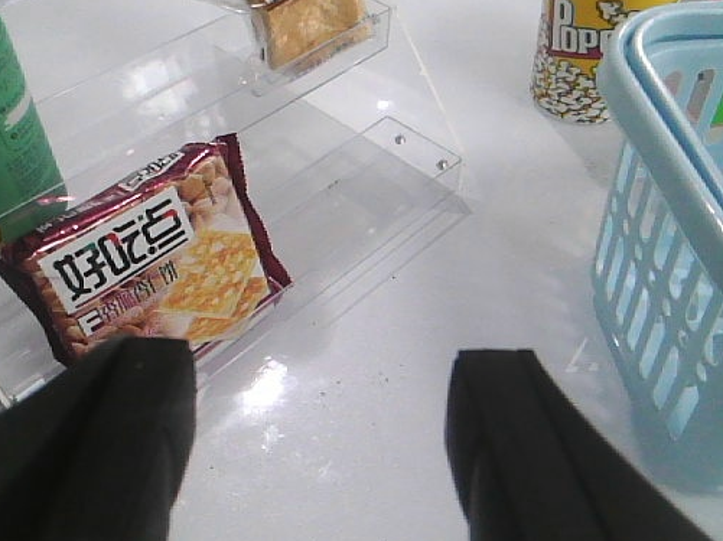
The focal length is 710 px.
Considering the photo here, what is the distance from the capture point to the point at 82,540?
0.073 m

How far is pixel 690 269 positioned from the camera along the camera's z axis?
341 mm

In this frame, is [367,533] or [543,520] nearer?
[543,520]

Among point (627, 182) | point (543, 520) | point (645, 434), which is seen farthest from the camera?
point (645, 434)

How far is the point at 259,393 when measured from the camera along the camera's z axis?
1.441 ft

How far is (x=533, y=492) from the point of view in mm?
83

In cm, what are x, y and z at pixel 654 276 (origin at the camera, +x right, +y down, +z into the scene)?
(15.6, 0.3, 38.8)

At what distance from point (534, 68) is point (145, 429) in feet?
1.948

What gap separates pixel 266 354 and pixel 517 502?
0.385m

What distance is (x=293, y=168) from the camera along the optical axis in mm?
575

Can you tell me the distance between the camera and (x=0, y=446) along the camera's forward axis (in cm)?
8.0

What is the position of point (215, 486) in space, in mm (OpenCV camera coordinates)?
(-82, 120, 402)

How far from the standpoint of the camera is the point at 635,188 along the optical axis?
39.0 cm

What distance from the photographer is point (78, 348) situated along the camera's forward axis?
0.374m

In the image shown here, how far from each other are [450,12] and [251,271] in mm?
435

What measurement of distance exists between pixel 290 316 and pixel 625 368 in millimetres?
212

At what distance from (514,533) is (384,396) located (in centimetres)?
36.5

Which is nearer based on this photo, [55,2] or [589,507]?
[589,507]

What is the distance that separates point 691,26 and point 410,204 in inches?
9.08

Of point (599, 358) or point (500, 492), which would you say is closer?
point (500, 492)

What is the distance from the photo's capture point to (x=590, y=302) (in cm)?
49.1

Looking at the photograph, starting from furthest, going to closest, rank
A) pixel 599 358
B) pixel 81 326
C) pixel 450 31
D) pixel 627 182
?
pixel 450 31 → pixel 599 358 → pixel 627 182 → pixel 81 326

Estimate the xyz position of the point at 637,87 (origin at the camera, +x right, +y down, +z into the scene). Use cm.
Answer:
(13.0, -8.7, 33.7)
